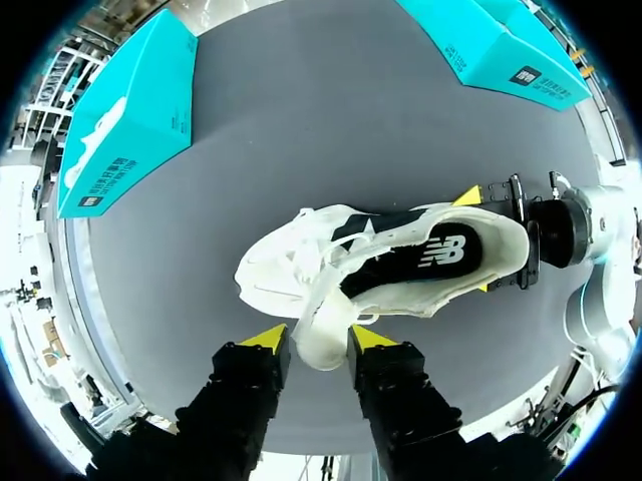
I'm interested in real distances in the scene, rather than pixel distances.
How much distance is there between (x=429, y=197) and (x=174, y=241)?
36.2 centimetres

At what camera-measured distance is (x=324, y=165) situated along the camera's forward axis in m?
0.235

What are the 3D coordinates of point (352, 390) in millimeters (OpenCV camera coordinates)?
(50, 220, 265)

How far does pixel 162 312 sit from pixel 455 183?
504 mm

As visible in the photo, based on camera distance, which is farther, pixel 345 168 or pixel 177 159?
pixel 177 159

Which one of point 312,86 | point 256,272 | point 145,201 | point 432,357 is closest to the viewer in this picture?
point 256,272

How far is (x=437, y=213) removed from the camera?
0.478ft

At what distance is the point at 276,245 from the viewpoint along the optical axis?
19.4 centimetres

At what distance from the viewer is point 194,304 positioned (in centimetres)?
28.0

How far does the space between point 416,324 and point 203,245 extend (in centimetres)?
30.8

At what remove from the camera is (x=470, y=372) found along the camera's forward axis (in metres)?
0.240

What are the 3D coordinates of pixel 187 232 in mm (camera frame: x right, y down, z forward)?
(-194, -18, 267)

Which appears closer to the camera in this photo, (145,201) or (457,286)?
(457,286)

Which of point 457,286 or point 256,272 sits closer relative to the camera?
point 457,286

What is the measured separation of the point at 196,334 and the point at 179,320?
0.041 metres

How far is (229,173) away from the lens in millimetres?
250

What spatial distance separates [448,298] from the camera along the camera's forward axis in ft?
0.477

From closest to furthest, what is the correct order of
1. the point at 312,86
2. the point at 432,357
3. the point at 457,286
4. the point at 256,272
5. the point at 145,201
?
the point at 457,286 → the point at 256,272 → the point at 312,86 → the point at 432,357 → the point at 145,201

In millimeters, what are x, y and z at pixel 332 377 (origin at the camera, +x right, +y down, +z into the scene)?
(19, 192, 265)

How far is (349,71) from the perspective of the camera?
21.5cm

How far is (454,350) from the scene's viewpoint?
0.240 m

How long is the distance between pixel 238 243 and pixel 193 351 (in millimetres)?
229

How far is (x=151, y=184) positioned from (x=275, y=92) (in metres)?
0.253
